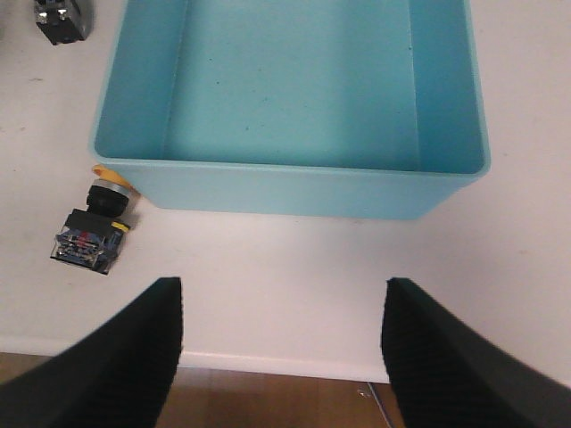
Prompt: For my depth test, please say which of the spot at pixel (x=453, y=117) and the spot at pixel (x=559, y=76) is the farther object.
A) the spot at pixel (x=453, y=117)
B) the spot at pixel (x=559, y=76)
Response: B

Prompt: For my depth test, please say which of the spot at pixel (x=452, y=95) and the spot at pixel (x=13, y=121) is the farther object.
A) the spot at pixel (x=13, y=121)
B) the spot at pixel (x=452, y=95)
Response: A

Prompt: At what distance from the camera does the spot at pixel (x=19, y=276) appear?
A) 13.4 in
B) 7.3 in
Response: A

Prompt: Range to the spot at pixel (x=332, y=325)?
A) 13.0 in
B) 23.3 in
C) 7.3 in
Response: A

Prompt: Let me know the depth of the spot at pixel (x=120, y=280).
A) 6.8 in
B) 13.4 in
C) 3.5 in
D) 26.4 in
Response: B

